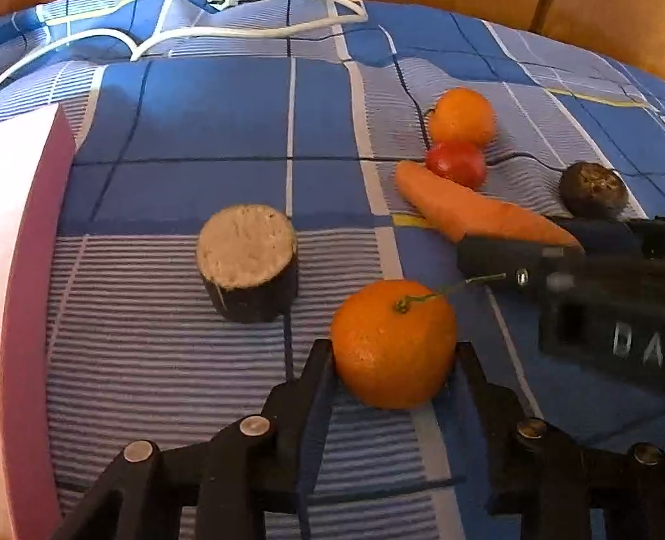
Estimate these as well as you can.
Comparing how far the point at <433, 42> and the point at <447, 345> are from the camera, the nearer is the point at <447, 345>.
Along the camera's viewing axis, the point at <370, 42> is 27.1 cm out.
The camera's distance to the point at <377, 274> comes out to 15.2 cm.
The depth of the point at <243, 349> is 12.9 cm.
